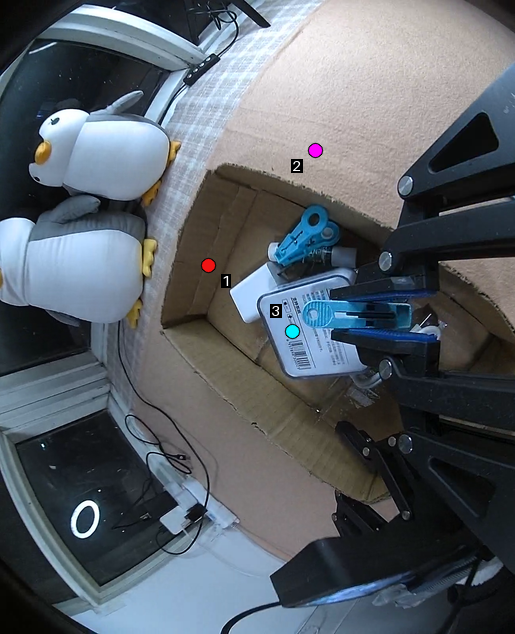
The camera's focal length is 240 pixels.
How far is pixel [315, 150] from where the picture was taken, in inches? 7.2 inches
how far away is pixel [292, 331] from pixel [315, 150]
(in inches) 6.4 inches
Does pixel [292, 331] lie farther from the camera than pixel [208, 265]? no
